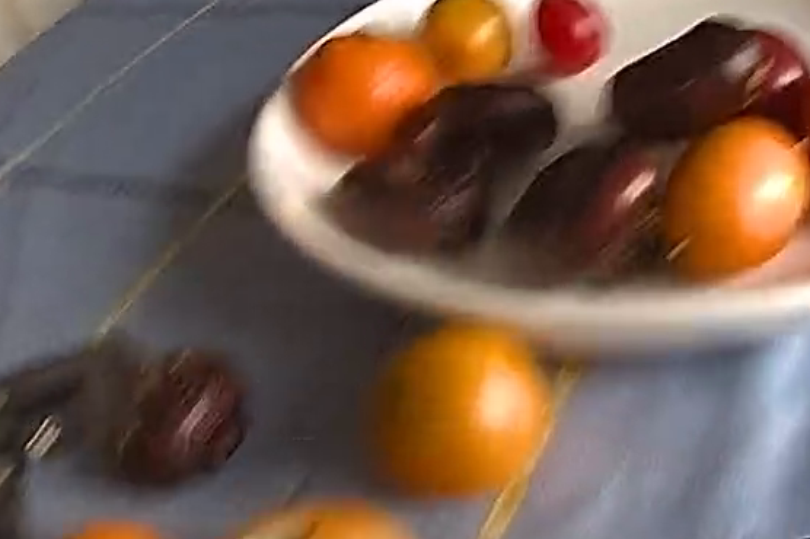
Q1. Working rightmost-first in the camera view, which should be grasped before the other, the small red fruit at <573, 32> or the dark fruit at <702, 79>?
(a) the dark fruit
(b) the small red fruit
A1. (a) the dark fruit

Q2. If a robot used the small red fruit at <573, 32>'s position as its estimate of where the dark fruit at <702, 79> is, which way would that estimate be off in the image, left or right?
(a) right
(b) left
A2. (b) left

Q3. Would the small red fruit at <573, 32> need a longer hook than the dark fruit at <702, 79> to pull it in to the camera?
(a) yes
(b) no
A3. (a) yes

